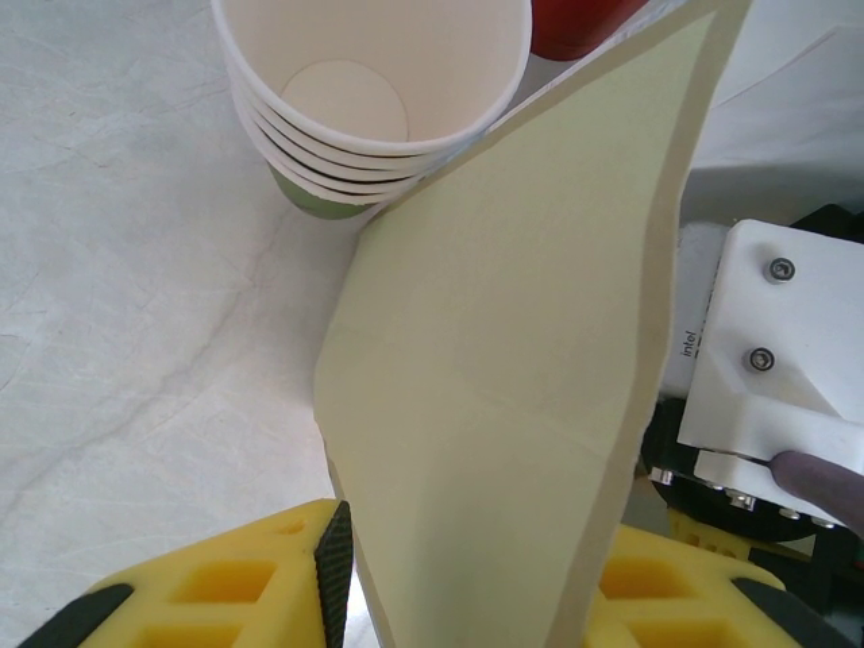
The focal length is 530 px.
the red cup lateral side vs the fingertips: right
forward gap from the fingertips along the approach axis to the red cup: 29 cm
